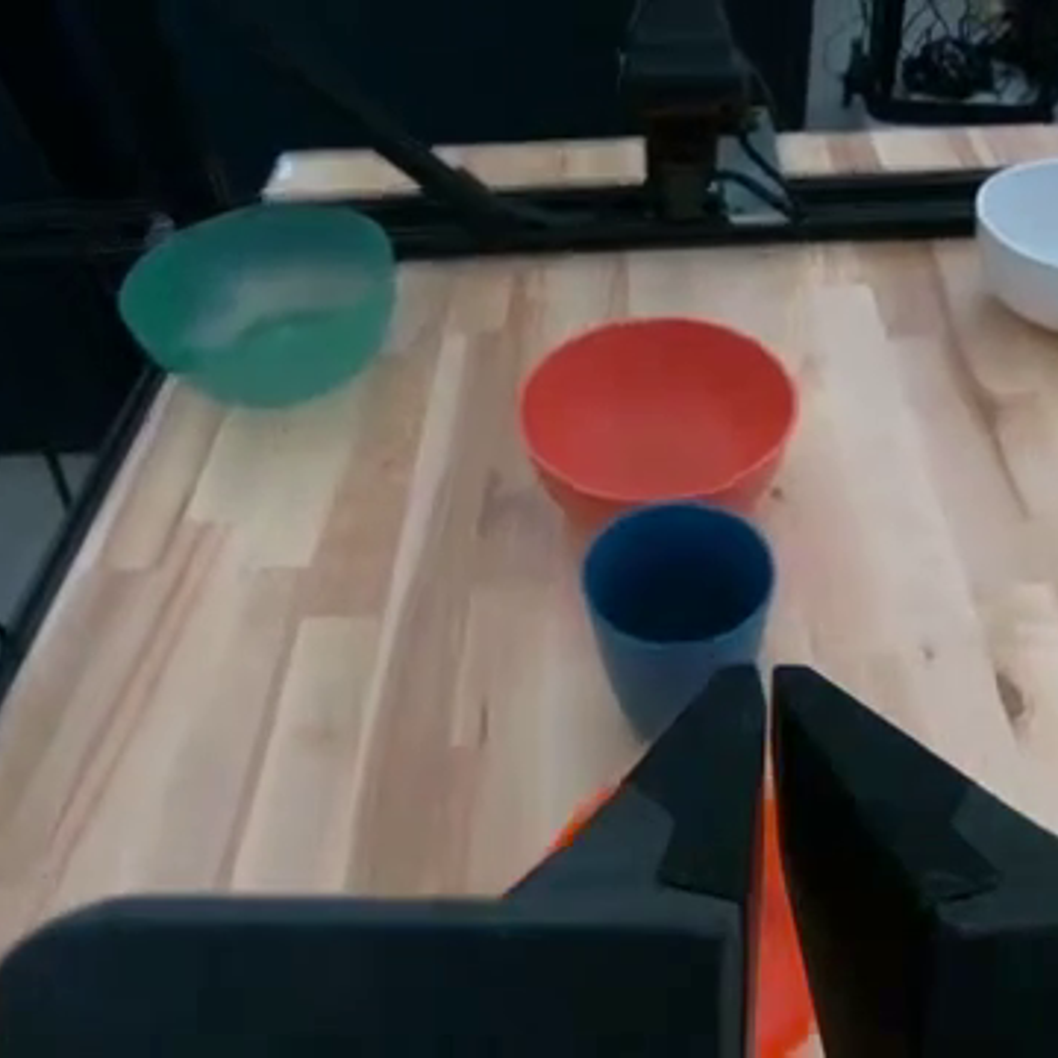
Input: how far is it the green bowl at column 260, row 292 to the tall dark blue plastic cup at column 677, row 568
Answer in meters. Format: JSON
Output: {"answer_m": 0.428}
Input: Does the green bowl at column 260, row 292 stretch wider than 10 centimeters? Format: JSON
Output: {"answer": true}
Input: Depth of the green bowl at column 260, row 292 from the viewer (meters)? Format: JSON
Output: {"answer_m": 0.674}
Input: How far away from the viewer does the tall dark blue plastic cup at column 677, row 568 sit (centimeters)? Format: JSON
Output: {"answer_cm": 42.7}
